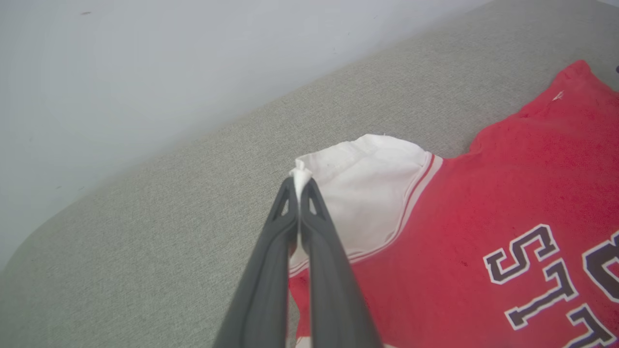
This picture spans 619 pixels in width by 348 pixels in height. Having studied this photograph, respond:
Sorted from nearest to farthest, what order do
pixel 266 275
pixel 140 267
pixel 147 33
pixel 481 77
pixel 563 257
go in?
pixel 266 275, pixel 563 257, pixel 140 267, pixel 481 77, pixel 147 33

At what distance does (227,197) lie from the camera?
27.0cm

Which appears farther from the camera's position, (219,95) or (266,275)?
(219,95)

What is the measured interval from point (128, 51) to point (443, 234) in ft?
1.58

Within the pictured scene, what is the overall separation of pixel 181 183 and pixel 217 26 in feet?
0.87

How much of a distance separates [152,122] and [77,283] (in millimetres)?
294

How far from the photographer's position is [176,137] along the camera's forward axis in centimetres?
48.5

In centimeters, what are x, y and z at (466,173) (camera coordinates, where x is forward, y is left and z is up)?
(22.5, -15.2, -0.7)

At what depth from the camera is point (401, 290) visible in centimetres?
18.5

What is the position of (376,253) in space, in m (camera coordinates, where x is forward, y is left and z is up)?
(0.203, -0.059, -0.075)

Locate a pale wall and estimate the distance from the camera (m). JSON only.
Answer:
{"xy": [144, 58], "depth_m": 0.368}

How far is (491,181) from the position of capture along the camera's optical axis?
216 millimetres

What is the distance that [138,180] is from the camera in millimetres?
328

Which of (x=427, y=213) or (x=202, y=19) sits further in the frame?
(x=202, y=19)

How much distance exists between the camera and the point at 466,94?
11.41 inches

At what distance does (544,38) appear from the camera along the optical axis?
1.088ft

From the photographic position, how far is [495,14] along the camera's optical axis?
0.40m

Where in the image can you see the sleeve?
(372, 188)

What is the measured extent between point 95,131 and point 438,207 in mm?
542
